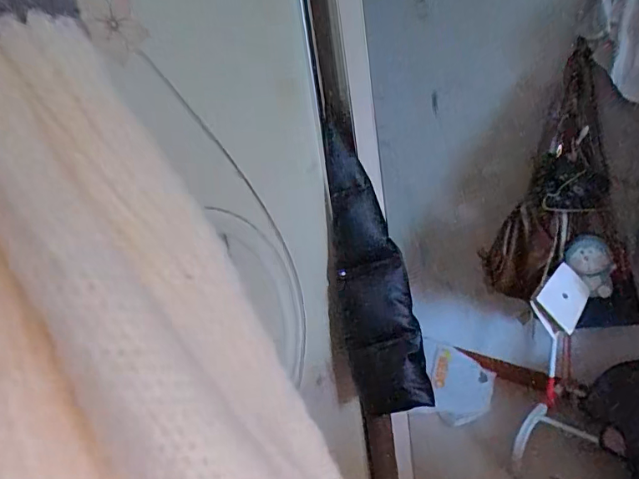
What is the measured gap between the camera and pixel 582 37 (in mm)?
1334

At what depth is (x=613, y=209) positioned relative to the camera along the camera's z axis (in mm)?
1478

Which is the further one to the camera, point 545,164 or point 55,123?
point 545,164

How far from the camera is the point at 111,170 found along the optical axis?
0.15 metres

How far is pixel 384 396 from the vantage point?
2.997 feet

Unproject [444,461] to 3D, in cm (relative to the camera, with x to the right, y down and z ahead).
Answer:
(45.4, 80.2, 179.5)

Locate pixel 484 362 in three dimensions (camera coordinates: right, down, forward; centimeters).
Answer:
(67.3, 50.4, 202.6)

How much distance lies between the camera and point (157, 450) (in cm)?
12.2

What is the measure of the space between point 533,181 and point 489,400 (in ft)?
3.15

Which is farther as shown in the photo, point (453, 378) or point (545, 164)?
point (453, 378)

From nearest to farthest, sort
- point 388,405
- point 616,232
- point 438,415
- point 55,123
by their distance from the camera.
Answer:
point 55,123 < point 388,405 < point 616,232 < point 438,415

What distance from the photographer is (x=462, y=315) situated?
6.396 ft

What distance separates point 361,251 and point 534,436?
1.23 metres

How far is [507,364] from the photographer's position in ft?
6.37

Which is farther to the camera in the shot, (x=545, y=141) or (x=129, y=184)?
(x=545, y=141)

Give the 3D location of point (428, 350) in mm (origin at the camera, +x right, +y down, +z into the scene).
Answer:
(456, 464, 2083)

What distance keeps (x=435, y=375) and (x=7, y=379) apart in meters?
2.01

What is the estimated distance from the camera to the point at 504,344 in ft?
6.21

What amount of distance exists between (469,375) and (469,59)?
4.327 feet

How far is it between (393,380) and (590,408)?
107.7cm

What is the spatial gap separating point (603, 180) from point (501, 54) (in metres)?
0.57

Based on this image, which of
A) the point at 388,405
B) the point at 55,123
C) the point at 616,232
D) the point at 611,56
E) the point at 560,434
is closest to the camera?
the point at 55,123

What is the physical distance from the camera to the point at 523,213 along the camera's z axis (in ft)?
5.16
